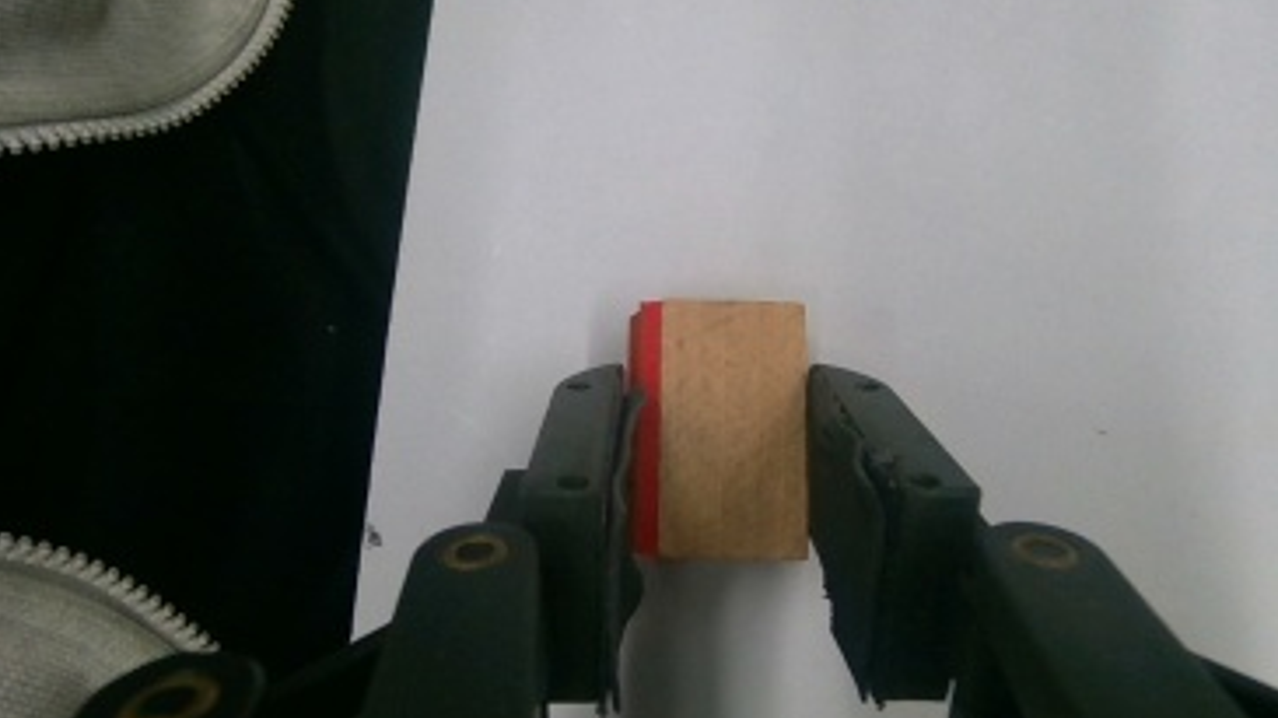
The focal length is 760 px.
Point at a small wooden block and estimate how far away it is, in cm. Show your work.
Pixel: (719, 432)
Edge pixels: (717, 302), (717, 558)
Size in pixels = 558 − 302 = 256 px
Actual size ≈ 3.0 cm
Distance from the camera = focal length × actual size / size in pixels = 760 × 3.0 / 256 = 8.9 cm
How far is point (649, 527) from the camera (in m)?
0.086
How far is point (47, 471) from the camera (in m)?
0.153
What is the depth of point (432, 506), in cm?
11.9
